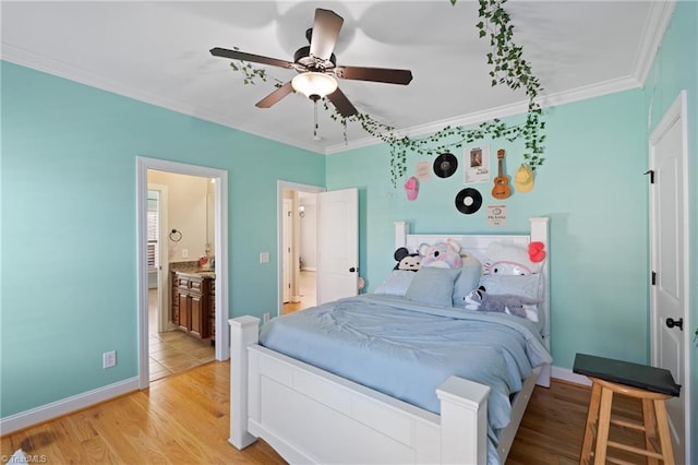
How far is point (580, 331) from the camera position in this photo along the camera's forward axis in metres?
2.89

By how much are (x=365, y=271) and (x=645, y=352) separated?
9.42ft

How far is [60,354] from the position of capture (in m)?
2.42

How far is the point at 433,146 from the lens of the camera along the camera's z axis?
3.77m

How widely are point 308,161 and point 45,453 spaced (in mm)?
3761

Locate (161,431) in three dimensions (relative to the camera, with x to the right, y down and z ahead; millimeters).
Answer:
(-1315, 1400, 2217)

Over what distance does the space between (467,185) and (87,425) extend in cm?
395

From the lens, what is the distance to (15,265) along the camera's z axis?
222cm

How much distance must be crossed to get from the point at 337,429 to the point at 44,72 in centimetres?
318

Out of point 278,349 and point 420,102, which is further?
point 420,102

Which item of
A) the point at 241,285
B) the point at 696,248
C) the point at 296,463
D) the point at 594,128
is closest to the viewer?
the point at 696,248

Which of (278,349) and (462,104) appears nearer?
(278,349)

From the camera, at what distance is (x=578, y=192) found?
2.89 meters

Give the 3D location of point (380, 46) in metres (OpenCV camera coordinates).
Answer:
(0.21, -1.28, 2.16)

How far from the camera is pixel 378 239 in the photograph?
4.26m

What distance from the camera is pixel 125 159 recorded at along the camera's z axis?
2.76 m

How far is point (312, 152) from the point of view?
460cm

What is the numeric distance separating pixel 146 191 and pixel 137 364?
5.08 ft

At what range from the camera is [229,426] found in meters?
2.28

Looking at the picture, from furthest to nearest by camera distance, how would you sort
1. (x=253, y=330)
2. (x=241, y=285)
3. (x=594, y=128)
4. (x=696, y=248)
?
(x=241, y=285) → (x=594, y=128) → (x=253, y=330) → (x=696, y=248)

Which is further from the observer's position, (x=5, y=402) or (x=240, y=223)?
(x=240, y=223)

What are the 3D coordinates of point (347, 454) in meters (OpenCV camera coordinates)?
(-0.01, 1.11, 1.58)

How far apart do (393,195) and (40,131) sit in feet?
11.1
